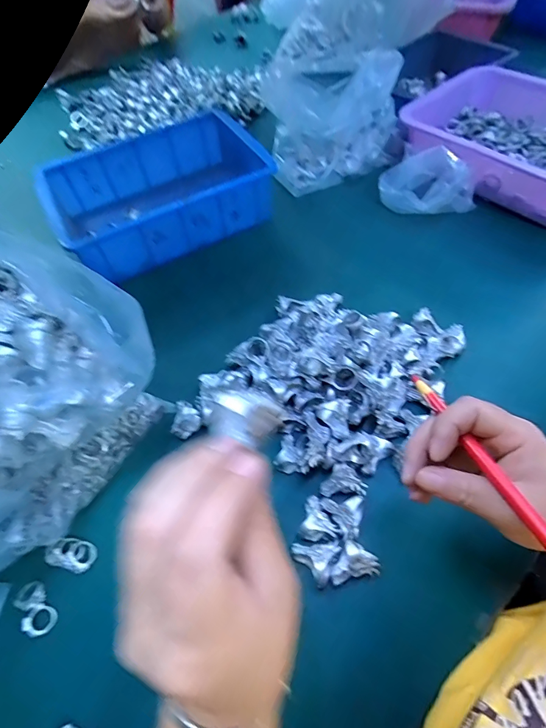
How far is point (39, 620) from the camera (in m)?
0.314
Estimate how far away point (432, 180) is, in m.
0.496
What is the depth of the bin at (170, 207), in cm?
57.4
